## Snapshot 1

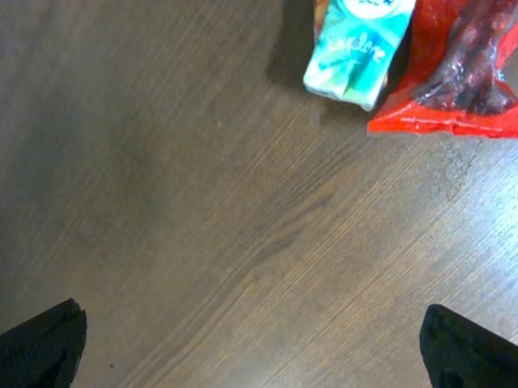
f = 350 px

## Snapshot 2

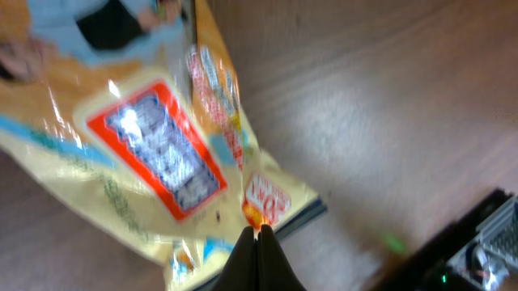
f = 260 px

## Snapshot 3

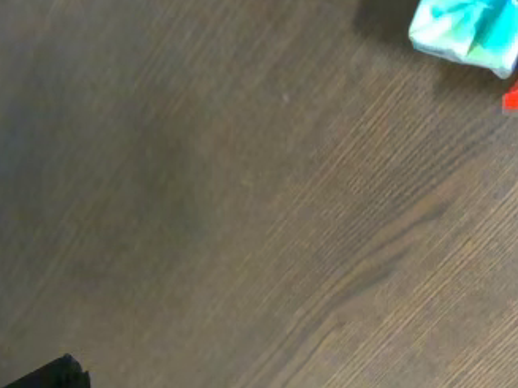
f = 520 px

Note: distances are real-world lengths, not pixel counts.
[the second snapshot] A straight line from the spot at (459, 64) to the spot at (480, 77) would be 4.9 cm long.
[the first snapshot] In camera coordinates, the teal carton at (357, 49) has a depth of 23.5 cm.
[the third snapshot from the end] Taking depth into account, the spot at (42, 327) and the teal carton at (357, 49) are 23.4 cm apart.
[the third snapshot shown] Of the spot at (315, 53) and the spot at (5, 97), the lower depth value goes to the spot at (315, 53).
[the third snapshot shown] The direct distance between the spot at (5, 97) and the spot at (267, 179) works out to 20.2 cm.
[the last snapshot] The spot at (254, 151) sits 32.5 cm from the camera.
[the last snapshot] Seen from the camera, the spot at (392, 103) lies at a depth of 29.2 cm.
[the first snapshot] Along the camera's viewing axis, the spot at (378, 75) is 23.2 cm out.
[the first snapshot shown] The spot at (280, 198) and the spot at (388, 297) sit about 12.5 cm from each other.
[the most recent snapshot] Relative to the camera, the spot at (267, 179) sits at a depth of 32.4 cm.
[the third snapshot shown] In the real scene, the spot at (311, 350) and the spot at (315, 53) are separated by 18.5 cm, point to point.
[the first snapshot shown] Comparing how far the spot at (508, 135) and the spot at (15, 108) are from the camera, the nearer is the spot at (508, 135).
